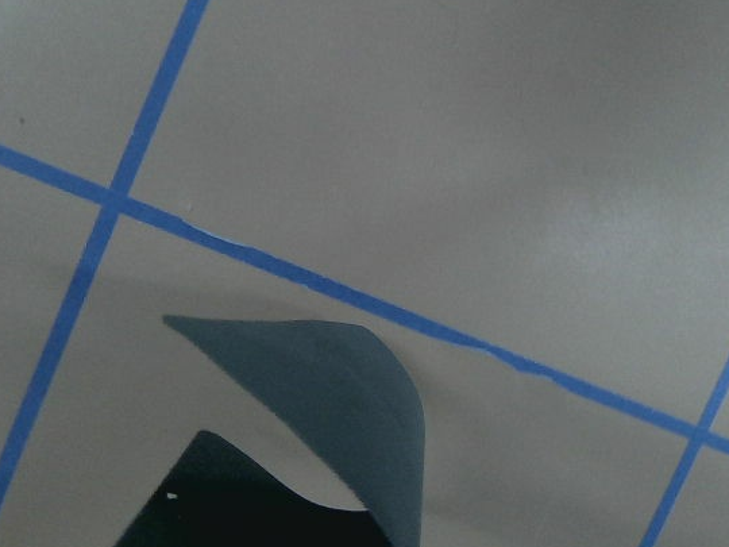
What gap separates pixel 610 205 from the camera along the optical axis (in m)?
0.367

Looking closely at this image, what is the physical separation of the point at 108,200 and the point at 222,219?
0.188ft

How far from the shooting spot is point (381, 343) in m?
0.352

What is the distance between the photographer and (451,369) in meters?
0.362

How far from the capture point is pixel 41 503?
32.8 cm

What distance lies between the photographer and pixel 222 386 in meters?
0.338

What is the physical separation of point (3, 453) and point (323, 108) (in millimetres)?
246

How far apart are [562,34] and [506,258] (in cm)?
12.9

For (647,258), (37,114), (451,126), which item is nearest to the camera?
(37,114)

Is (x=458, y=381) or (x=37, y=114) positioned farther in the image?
(x=458, y=381)

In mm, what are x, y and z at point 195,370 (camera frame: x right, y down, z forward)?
(-91, 52, 334)

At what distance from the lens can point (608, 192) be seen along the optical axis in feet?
1.200

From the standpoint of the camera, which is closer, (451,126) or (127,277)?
(127,277)

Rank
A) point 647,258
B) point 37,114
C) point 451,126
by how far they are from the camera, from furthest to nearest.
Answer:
point 647,258, point 451,126, point 37,114

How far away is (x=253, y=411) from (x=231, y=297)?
6.4cm

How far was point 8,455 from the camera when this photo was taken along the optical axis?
322 mm

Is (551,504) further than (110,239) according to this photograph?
Yes

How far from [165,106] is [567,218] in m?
0.231

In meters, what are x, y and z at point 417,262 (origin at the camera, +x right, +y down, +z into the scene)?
(0.030, -0.006, 0.350)

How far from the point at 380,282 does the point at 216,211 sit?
9.7 centimetres

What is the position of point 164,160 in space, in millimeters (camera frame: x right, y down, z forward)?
(-103, -58, 316)

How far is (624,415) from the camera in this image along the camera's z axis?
0.388 metres

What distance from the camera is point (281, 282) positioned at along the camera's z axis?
1.104 feet
